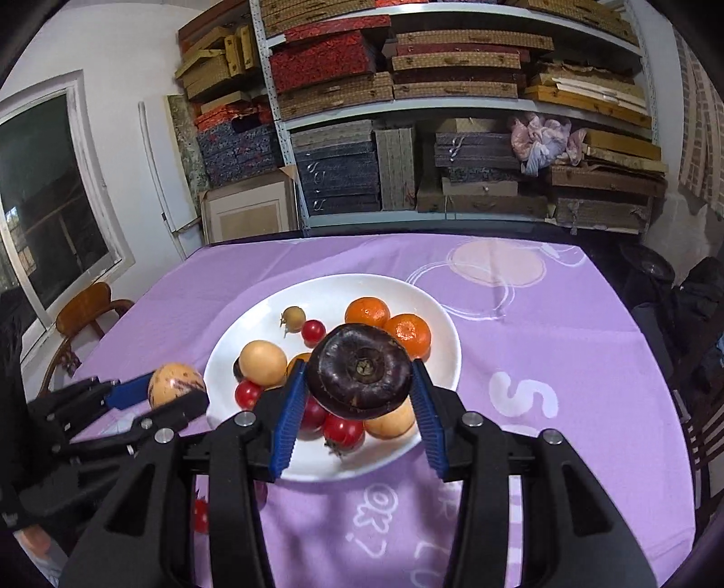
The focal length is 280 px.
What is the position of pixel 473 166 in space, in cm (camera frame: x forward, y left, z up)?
(102.8, -50.0, 56.8)

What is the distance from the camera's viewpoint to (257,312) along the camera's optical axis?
0.337 m

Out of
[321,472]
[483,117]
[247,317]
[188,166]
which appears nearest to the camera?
[321,472]

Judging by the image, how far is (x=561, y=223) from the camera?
37.14 inches

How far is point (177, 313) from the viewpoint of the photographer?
17.21 inches

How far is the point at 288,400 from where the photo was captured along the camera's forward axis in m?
0.086

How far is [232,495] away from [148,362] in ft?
1.393

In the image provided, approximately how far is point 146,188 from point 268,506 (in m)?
1.580

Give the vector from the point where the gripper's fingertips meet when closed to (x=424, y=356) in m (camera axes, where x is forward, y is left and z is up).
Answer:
(0.128, -0.063, -0.020)

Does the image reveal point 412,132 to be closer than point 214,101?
Yes

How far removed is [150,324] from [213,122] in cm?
142.3

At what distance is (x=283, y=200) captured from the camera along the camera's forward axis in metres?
1.256

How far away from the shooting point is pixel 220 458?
2.18 inches

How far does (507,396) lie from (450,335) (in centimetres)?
8.1

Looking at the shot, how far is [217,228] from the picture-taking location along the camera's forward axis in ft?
4.646

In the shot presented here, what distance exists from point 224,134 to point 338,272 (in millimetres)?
1422

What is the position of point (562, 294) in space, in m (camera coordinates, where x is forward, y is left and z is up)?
(0.308, -0.281, 0.005)

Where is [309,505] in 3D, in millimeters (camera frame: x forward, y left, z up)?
(170, 38, -162)

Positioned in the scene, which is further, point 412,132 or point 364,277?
point 412,132

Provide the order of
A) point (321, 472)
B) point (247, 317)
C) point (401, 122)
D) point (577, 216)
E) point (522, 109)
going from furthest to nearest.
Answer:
point (401, 122)
point (577, 216)
point (522, 109)
point (247, 317)
point (321, 472)

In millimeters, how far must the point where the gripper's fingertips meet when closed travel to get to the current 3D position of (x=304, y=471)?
106

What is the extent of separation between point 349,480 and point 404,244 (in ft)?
1.305

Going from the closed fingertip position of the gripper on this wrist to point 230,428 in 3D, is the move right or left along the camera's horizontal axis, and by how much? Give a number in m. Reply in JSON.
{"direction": "left", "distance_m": 0.038}

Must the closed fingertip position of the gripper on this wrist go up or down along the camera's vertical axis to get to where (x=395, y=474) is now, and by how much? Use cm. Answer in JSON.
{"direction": "down", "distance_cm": 10.1}

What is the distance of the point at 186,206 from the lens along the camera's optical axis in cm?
134.6

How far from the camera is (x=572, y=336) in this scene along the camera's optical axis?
0.819 feet

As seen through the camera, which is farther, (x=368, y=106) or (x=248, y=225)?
(x=248, y=225)
